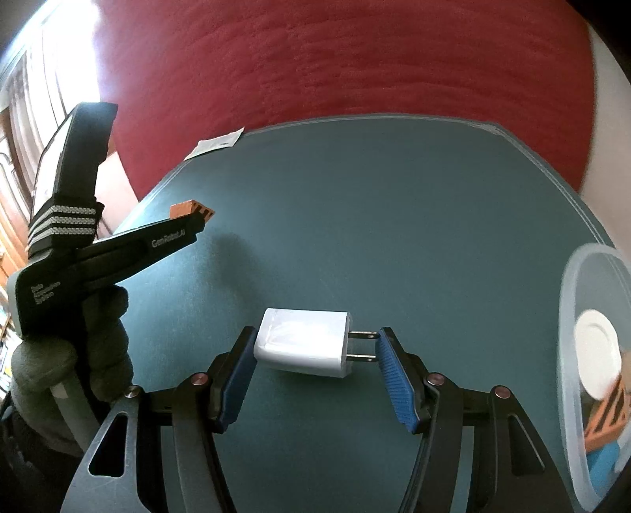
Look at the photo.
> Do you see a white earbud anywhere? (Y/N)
N
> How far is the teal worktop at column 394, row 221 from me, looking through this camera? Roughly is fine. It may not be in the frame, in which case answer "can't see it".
21 centimeters
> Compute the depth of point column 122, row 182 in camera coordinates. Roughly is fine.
118 centimeters
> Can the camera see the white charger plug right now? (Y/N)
Y
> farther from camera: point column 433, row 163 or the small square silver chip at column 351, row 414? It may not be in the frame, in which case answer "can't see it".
can't see it
